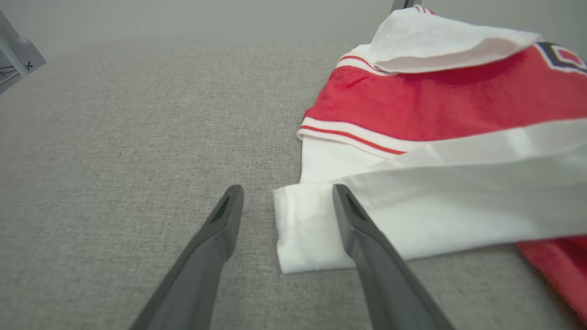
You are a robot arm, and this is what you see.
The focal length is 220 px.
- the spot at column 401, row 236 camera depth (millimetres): 97
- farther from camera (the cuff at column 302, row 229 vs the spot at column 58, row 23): spot at column 58, row 23
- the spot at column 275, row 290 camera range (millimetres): 92
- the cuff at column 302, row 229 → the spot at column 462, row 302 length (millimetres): 75
